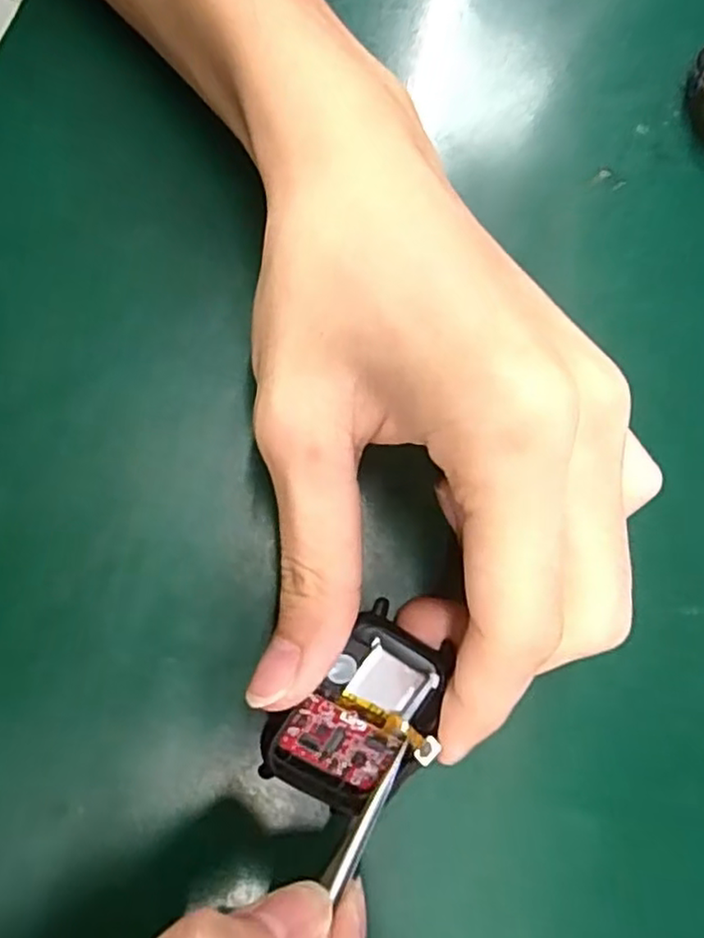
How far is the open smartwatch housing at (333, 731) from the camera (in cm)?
15.7
